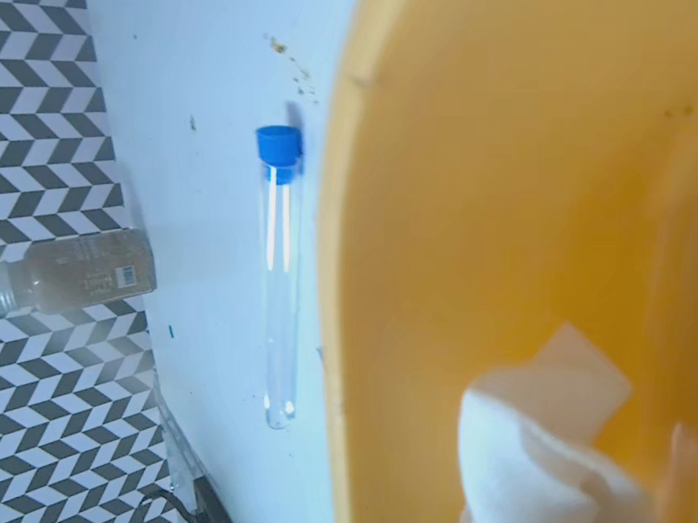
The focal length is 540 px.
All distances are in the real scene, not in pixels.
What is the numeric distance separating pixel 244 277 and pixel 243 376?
0.069m

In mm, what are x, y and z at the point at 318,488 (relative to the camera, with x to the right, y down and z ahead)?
(-12, 110, 300)

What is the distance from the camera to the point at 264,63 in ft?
0.824

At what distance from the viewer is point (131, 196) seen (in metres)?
0.605

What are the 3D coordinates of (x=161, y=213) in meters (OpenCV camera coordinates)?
(-0.142, -0.037, 0.495)

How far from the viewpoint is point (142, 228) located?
1.907 feet

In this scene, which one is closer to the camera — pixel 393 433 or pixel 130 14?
pixel 393 433

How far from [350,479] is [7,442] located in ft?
2.490

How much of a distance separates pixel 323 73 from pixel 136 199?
422mm

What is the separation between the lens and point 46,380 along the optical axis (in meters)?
0.742

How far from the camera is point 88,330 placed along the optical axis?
745 millimetres

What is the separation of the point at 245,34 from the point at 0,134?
19.47 inches

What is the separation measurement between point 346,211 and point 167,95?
359 millimetres

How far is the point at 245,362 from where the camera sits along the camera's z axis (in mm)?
364

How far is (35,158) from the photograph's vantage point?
67.9 cm

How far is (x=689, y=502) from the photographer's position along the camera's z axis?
101mm

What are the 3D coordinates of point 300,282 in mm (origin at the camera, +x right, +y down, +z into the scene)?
(-18, 9, 264)

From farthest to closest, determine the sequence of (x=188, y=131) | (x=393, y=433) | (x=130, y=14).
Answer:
(x=130, y=14) → (x=188, y=131) → (x=393, y=433)

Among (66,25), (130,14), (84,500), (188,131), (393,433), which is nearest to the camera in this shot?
(393,433)

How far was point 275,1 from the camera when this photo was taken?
0.752ft

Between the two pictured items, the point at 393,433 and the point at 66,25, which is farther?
the point at 66,25
